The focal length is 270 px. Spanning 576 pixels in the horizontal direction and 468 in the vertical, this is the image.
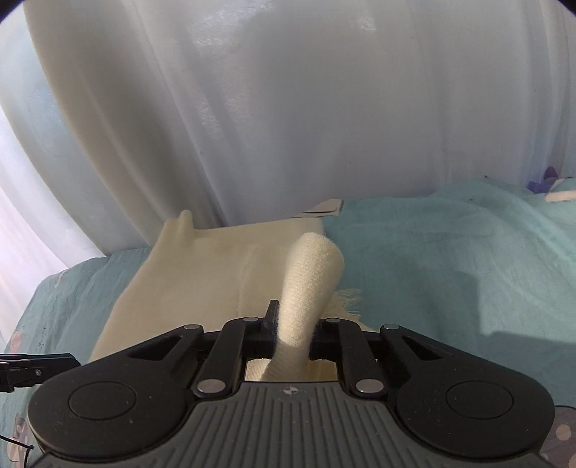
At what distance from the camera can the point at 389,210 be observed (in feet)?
0.864

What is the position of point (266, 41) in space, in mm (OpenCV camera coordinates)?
(-29, -230, 238)

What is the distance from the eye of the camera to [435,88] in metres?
0.253

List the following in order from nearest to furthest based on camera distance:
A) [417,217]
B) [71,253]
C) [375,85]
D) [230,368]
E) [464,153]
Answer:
[230,368] → [417,217] → [375,85] → [464,153] → [71,253]

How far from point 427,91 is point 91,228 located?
60.0 centimetres

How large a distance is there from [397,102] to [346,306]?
0.827ft

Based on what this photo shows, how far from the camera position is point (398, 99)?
0.899ft

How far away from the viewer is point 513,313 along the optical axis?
13.5cm

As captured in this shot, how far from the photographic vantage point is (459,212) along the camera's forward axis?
21.3 centimetres

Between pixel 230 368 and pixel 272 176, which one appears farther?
pixel 272 176

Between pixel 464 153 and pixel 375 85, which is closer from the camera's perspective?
pixel 375 85

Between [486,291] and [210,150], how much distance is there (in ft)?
1.157

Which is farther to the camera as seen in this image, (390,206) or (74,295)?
(74,295)

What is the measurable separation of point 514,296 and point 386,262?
111 millimetres

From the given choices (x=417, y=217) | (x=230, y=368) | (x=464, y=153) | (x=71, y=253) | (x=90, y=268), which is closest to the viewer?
(x=230, y=368)

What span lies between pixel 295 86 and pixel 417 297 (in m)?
0.262

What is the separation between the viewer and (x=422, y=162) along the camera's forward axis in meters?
0.331

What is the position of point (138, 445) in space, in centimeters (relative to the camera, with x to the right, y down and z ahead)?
(-2.9, 3.8, 3.3)

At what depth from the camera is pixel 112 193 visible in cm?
33.1

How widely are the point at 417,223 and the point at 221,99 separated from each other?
266mm

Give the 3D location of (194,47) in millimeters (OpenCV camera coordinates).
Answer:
(-116, -233, 238)

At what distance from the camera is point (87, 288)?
1.258 ft

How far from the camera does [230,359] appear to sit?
0.068m
